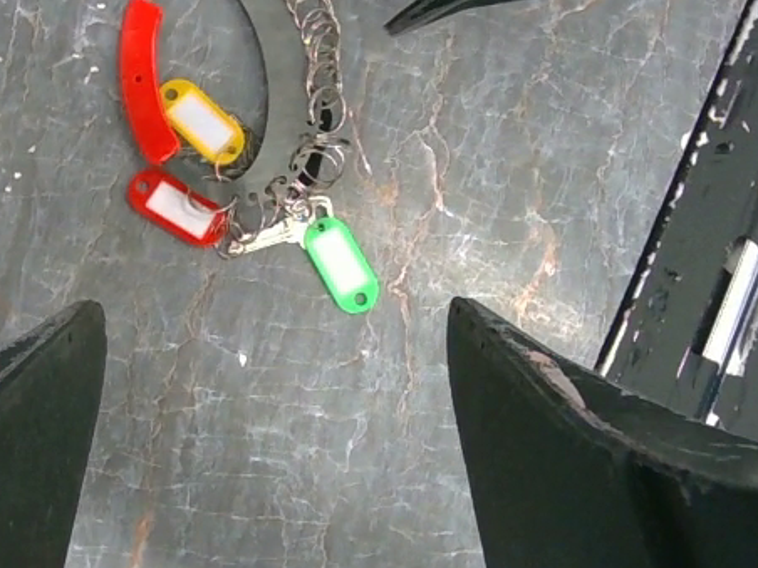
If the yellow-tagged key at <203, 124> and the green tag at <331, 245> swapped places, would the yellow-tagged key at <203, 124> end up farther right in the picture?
yes
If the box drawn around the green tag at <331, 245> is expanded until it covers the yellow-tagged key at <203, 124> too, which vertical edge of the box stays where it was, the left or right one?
right
